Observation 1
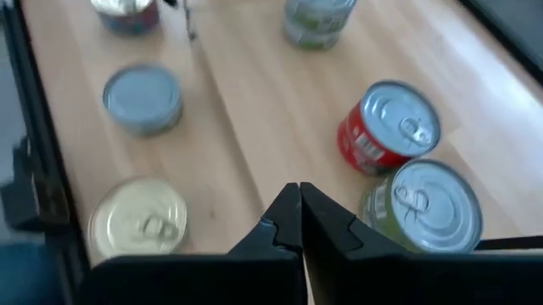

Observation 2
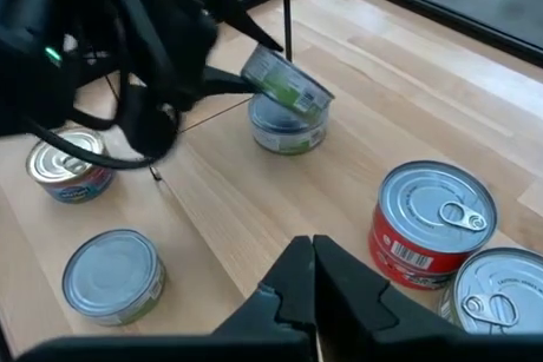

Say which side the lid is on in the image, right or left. right
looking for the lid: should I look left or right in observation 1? right
